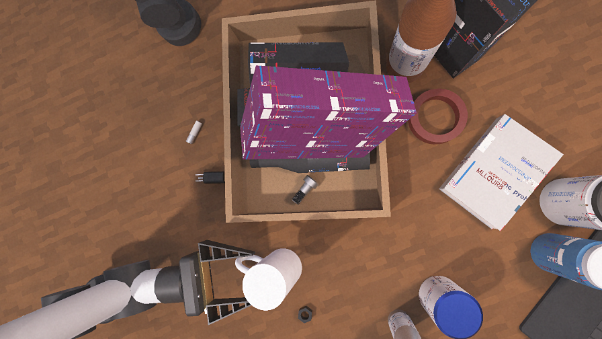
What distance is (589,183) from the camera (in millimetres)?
493

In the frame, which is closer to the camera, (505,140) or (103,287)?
(103,287)

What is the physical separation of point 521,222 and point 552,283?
4.68 inches

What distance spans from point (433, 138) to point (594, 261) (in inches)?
11.69

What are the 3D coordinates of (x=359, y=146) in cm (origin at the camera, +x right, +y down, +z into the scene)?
(9.7, -3.9, 53.8)

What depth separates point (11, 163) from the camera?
0.759 metres

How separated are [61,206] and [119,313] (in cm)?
34.8

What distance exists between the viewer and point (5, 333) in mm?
388

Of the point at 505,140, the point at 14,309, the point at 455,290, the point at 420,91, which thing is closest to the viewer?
the point at 455,290

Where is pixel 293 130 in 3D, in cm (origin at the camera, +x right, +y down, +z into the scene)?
(-1.1, -5.4, 44.8)

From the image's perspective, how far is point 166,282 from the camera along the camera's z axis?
529mm

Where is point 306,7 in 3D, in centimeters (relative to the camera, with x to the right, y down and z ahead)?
(1.1, -34.9, 69.8)

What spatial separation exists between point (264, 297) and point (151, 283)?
0.684 feet

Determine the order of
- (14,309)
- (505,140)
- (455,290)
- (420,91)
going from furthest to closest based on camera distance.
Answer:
1. (14,309)
2. (420,91)
3. (505,140)
4. (455,290)

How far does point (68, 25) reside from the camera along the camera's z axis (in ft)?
2.532

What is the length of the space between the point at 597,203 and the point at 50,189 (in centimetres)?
104.0

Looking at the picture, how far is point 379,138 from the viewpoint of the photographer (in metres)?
0.517

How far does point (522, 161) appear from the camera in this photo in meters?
0.584

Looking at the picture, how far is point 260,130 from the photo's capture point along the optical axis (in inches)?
17.09

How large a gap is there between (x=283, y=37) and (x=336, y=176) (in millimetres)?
321

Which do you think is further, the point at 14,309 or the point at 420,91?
the point at 14,309

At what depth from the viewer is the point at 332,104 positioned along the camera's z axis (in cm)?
41.2

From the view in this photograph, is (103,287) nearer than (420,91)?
Yes
